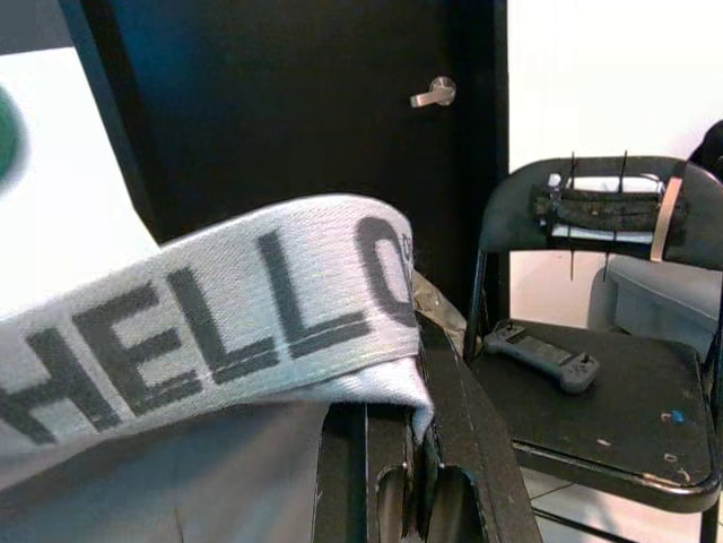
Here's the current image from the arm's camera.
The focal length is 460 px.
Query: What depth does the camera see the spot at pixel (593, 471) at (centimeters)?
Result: 65.4 centimeters
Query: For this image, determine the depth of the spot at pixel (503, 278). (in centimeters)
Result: 120.3 centimeters
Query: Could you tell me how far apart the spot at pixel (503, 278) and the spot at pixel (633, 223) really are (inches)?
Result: 17.6 inches
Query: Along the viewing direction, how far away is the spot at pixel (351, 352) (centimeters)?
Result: 7.0 centimeters
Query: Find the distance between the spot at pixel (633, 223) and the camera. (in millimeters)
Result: 781 millimeters
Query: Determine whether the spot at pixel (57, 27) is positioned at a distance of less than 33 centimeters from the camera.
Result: no
